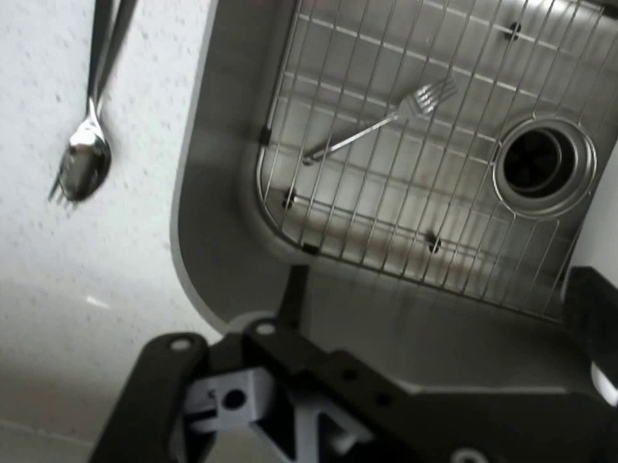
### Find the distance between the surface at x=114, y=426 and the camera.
8.8 centimeters

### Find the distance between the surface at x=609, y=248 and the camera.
45.4 centimeters

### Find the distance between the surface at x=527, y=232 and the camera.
57.4 centimeters

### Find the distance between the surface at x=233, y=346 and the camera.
11.8 centimeters

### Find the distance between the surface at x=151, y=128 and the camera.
34.2 centimeters

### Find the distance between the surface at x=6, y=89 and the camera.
34.3 centimeters

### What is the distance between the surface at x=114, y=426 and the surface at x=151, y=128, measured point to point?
28.6 centimeters

